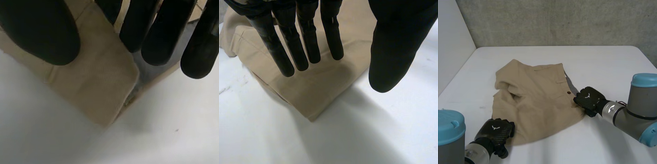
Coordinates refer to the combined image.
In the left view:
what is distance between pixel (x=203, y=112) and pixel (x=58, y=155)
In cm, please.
13 cm.
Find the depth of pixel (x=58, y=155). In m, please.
0.12 m.
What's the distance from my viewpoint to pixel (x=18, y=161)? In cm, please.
11 cm.
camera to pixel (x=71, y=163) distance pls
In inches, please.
5 in.
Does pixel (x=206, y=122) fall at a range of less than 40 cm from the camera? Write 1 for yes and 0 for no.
1
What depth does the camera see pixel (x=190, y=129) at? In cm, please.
18 cm.
